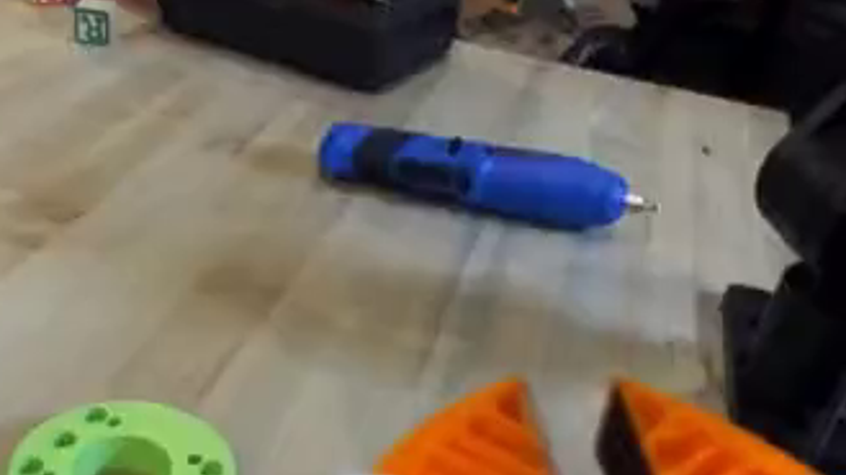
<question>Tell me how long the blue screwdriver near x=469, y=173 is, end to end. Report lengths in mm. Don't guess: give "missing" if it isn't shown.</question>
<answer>Approx. 240 mm</answer>
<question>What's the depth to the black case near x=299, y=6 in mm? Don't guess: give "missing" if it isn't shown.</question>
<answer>Approx. 772 mm</answer>
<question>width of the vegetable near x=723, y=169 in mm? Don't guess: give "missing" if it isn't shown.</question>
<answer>missing</answer>
